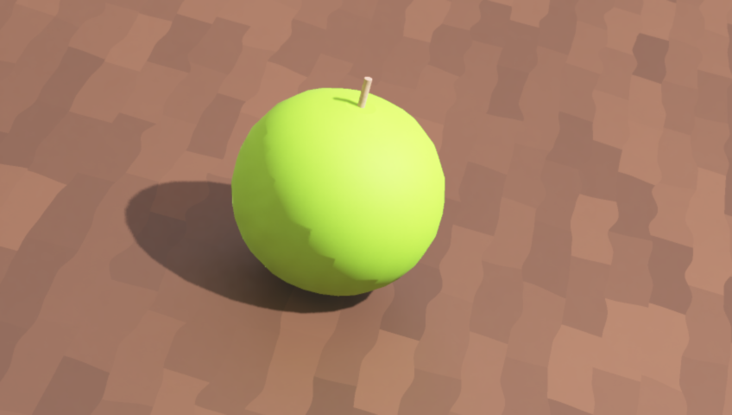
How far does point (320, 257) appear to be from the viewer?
63.1 cm

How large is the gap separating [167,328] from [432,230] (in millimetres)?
92

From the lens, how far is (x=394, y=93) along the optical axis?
2.641 feet

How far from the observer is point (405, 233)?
634 mm

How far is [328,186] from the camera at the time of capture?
0.623 meters

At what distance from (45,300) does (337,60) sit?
0.765 ft

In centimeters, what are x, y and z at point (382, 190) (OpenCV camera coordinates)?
(0.5, -0.5, 62.7)

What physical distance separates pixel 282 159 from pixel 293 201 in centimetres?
1.4

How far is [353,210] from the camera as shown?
62.4cm

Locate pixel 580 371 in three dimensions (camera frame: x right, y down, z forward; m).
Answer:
(0.071, 0.054, 0.661)

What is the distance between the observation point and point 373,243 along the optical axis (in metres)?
0.630

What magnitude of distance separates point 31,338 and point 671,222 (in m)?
0.275

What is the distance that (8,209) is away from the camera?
662mm

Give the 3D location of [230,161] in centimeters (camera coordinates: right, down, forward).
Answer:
(-4.9, -1.7, 72.6)

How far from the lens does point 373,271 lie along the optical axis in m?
0.638

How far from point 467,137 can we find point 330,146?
0.554 feet

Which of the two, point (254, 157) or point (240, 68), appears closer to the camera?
point (254, 157)

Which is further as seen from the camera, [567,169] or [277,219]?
[567,169]

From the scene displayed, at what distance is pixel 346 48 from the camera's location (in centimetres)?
83.0

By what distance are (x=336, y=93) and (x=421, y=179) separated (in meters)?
0.041

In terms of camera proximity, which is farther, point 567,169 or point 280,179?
point 567,169
